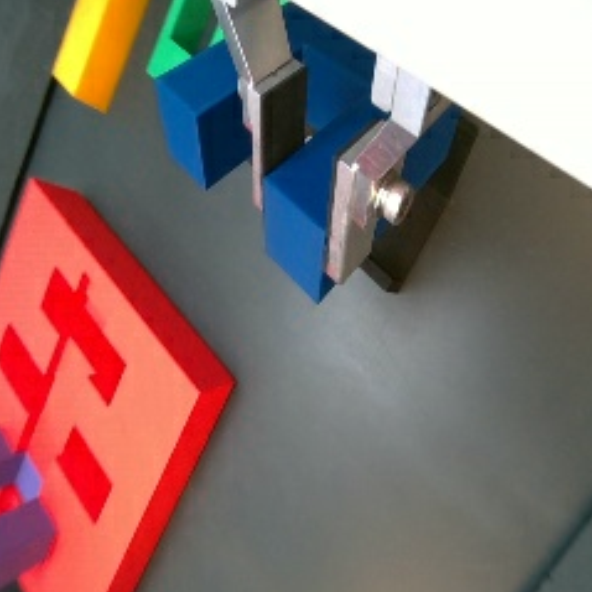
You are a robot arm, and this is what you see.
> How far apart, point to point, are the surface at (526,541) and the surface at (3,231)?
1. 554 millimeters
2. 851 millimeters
1
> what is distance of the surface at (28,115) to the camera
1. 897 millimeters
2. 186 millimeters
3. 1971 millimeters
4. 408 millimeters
4
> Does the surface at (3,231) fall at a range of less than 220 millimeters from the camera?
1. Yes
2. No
2
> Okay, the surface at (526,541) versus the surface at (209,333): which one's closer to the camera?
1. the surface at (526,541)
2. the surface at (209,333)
1
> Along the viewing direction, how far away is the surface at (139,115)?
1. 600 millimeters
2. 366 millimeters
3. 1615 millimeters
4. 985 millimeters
2
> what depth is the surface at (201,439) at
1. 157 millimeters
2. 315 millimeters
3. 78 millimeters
2
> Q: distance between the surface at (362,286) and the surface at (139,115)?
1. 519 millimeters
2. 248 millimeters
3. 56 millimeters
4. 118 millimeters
2
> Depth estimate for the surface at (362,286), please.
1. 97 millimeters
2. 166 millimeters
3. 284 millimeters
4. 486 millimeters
3
